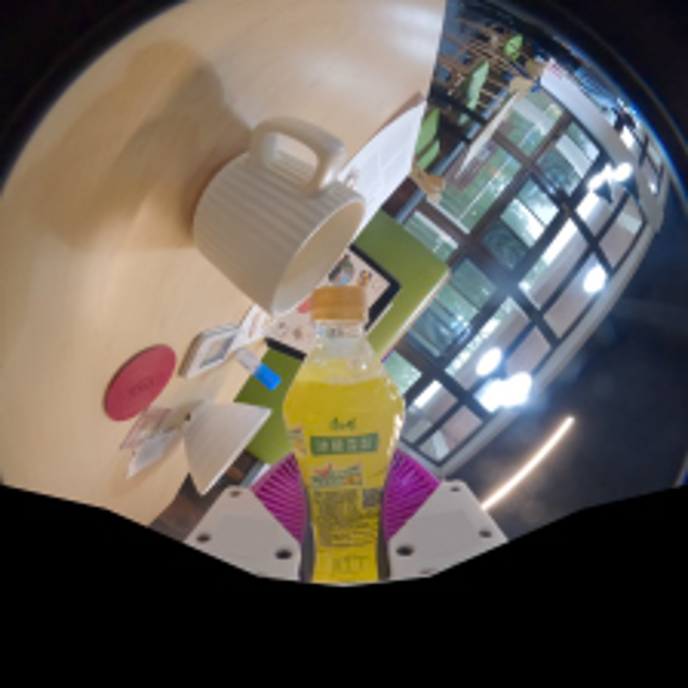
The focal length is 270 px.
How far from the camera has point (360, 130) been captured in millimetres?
198

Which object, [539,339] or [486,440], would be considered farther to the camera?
[486,440]

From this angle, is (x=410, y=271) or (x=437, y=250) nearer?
(x=410, y=271)

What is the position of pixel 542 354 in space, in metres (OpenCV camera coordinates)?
(2.425, 0.151, 2.652)

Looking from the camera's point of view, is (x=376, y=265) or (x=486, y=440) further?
(x=486, y=440)

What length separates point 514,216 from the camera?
231.4 cm

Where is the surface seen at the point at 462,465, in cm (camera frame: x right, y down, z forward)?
(155.2, 163.6, 306.3)

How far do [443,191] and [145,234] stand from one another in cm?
307.2

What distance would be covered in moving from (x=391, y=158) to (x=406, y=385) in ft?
9.657

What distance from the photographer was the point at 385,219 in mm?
990

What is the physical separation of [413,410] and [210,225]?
10.839 feet

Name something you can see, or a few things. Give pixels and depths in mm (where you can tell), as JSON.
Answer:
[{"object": "yellow drink bottle", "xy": [339, 431]}, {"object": "white ribbed cup", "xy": [284, 210], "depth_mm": 103}, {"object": "green panel", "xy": [394, 231], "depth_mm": 996}, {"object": "light tabletop", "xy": [124, 216]}]

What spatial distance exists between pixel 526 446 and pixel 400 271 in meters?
2.699

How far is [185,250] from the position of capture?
14.0cm

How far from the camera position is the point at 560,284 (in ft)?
7.732

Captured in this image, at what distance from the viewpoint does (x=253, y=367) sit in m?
0.392

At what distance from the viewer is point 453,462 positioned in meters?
3.082

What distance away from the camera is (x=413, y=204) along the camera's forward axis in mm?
2308
